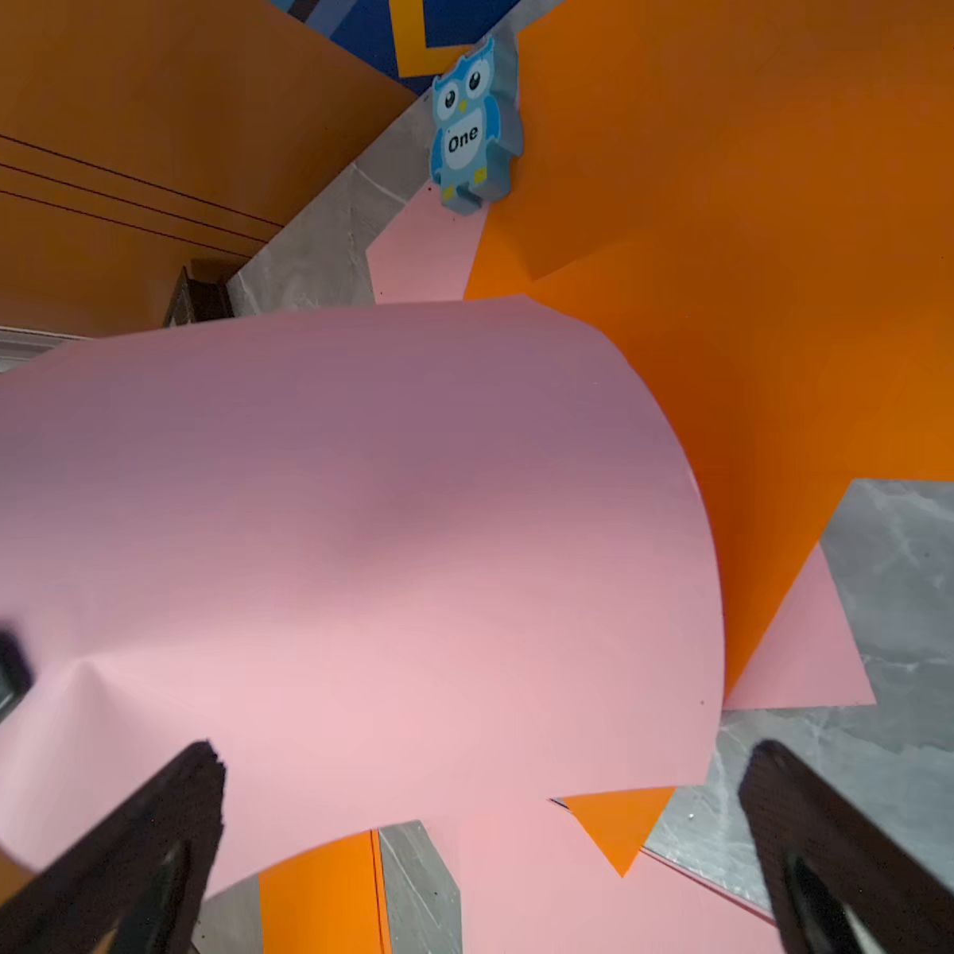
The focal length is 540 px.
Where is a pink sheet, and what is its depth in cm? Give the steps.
Position in the image: (333, 541)
Opposite edges: (22, 645), (697, 493)
Size in the image = sqrt((697 - 22)^2 + (645 - 493)^2) = 692 px
Real size ≈ 18.0 cm
Distance = focal length * real size / size in the image = 540 * 18.0 / 692 = 14.0 cm
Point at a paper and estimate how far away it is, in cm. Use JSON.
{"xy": [544, 896], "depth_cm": 27.1}
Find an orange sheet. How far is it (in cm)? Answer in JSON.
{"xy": [900, 226], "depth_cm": 17.2}
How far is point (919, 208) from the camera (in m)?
0.169
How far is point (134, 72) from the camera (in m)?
0.326
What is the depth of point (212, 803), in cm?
9.3
